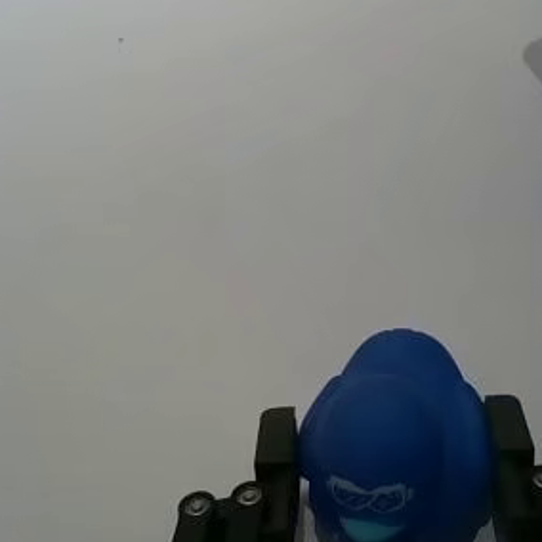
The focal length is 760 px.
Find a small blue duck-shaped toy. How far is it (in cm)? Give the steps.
Position in the image: (396, 453)
Opposite edges: (300, 455), (489, 455)
Size in pixels = 489 - 300 = 189 px
Physical size ≈ 3.9 cm
Depth = focal length * physical size / size in pixels = 760 * 3.9 / 189 = 15.7 cm
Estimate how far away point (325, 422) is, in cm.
15.3
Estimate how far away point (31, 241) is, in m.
0.245
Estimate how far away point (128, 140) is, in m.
0.279
